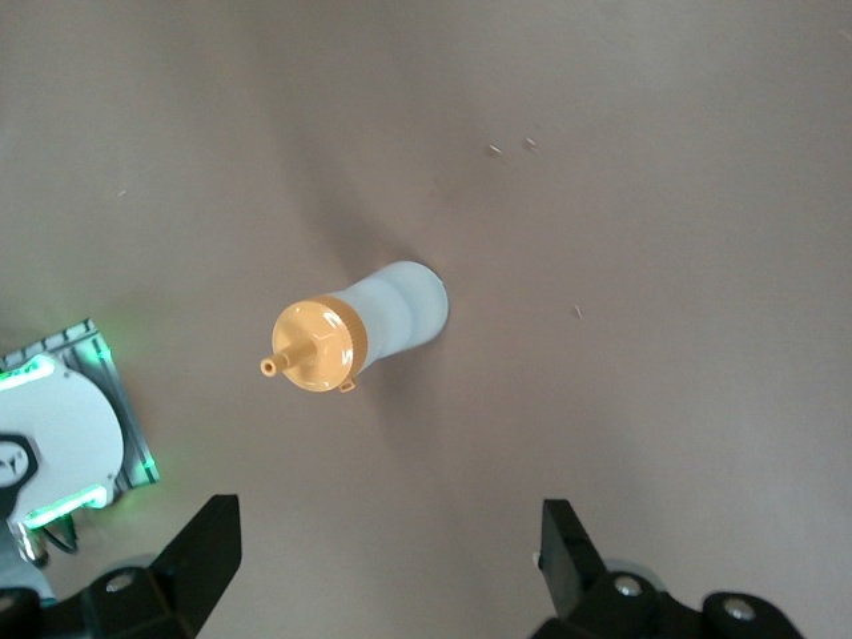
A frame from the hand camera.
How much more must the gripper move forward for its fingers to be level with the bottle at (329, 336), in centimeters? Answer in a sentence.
Ignoring sideways offset, the bottle at (329, 336) is ahead of the fingertips along the approach axis by 12.3 cm.
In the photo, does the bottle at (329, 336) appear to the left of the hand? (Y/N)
Y
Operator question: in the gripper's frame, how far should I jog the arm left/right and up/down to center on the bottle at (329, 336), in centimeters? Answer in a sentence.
Aligning the claw with the bottle at (329, 336) in the gripper's frame takes 4.2 cm left and 3.8 cm up.
